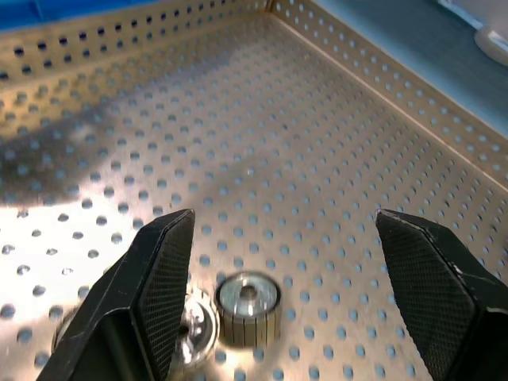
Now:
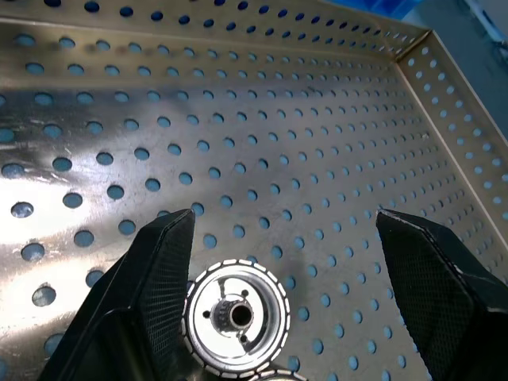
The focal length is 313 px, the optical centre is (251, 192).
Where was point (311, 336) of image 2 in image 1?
[232, 203]
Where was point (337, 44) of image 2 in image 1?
[209, 22]
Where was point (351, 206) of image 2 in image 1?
[247, 125]
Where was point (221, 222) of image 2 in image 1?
[153, 162]
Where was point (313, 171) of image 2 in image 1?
[212, 112]
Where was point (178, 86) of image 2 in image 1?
[101, 97]
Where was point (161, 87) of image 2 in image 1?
[90, 102]
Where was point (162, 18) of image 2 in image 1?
[73, 61]
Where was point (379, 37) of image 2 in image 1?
[240, 2]
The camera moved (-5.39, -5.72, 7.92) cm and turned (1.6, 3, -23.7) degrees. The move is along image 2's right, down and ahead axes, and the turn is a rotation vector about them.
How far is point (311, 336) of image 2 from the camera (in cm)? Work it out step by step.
Match in image 1: (232, 203)
Lens distortion: small
Without the rotation = (232, 203) rotated by (-1.6, -3, 23.7) degrees = (211, 200)
Shift in y = 200 - 336 = -136 px
Pixels from centre = 200 - 192 = 8 px
Depth = (focal length × move down - pixels from centre × move ahead) / shift = (313 × (-5.72) - 8 × 7.92) / (-136) = (-1790.36 - 63.36) / (-136) = -1853.72 / (-136) = 13.6 cm
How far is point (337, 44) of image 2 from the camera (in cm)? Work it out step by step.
Match in image 1: (209, 22)
Lens distortion: small
Without the rotation = (209, 22) rotated by (-1.6, -3, 23.7) degrees = (263, 27)
Shift in x = 263 - 337 = -74 px
Pixels from centre = 263 - 251 = 12 px
Depth = (focal length × move right - pixels from centre × move ahead) / shift = (313 × (-5.39) - 12 × 7.92) / (-74) = (-1687.07 - 95.04) / (-74) = -1782.11 / (-74) = 24.1 cm
